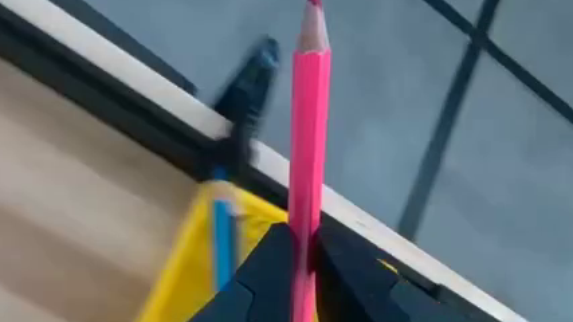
shallower of the pink pencil near x=307, y=128 and pixel x=498, y=168: The pink pencil near x=307, y=128.
Distance (the pink pencil near x=307, y=128, pixel x=426, y=3): 1.74 meters.
nearer to lens (pixel x=12, y=35 / pixel x=447, y=134): Pixel x=12, y=35.
pixel x=467, y=83 camera depth: 1.64 meters.
pixel x=534, y=136 observed depth: 1.74 meters.
distance camera to pixel x=427, y=120: 1.51 meters.
pixel x=426, y=3 distance from lens: 1.65 meters.
